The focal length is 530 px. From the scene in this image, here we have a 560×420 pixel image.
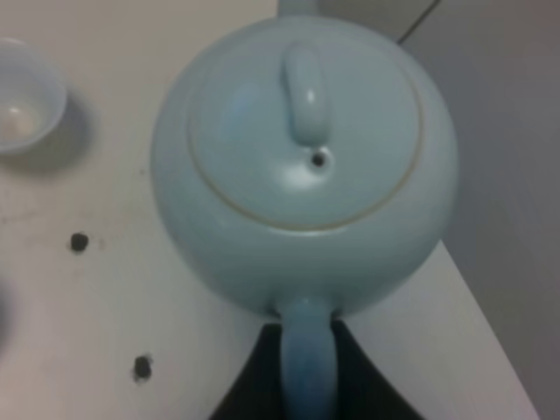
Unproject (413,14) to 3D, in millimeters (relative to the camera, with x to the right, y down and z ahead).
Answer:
(99, -149, 406)

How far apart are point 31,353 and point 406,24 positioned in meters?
0.340

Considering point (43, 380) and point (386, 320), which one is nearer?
point (43, 380)

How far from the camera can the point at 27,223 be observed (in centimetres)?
26.5

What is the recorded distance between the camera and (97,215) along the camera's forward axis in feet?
0.908

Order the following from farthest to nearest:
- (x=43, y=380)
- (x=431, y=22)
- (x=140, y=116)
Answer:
1. (x=431, y=22)
2. (x=140, y=116)
3. (x=43, y=380)

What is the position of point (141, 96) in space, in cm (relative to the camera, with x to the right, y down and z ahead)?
(-8.0, -6.5, 30.5)

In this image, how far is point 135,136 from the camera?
297 mm

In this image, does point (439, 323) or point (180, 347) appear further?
point (439, 323)

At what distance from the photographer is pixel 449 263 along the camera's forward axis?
340 millimetres

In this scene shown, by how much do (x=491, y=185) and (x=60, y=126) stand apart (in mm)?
305

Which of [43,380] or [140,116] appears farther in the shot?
[140,116]

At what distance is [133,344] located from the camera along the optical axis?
0.866ft

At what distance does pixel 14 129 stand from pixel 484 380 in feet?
0.984

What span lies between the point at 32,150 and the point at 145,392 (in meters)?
0.136

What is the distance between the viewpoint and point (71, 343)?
255 mm

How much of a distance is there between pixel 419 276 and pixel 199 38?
0.656 ft

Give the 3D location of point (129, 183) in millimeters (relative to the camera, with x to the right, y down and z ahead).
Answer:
(-82, -15, 287)

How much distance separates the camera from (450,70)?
0.404 meters

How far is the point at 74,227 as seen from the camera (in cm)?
27.1

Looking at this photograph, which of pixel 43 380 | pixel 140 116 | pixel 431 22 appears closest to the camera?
pixel 43 380

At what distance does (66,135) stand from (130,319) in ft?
0.341

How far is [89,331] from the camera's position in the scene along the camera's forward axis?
0.259 metres
